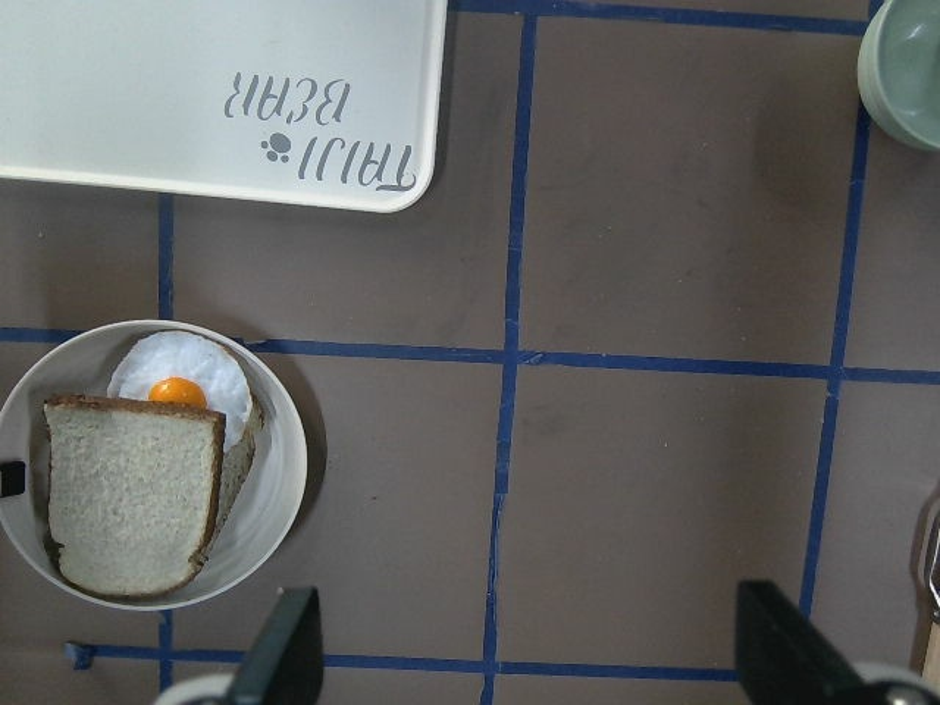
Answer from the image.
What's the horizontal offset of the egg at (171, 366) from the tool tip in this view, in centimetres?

Left 21.8 cm

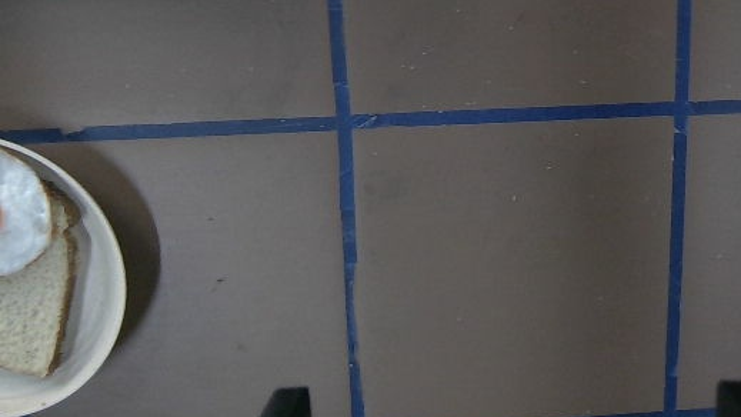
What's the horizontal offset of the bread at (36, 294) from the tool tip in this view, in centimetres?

Left 30.3 cm

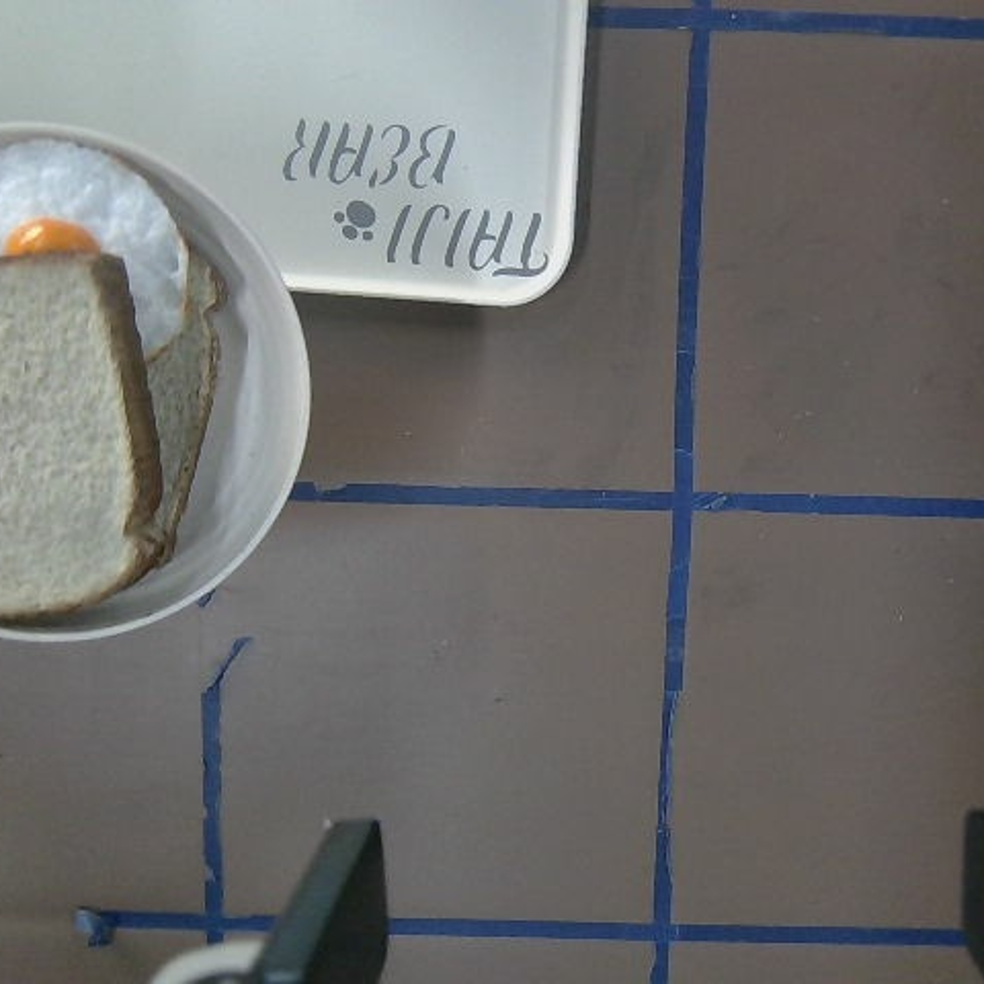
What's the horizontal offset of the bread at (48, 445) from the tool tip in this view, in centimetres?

Left 20.3 cm

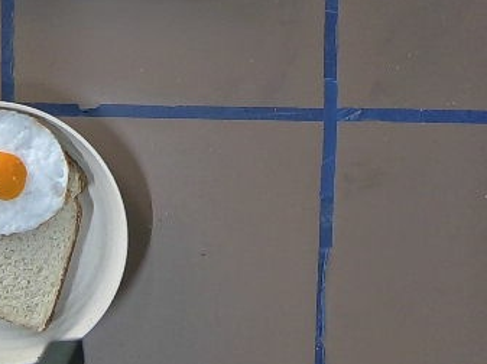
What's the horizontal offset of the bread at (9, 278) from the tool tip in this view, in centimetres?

Left 18.3 cm

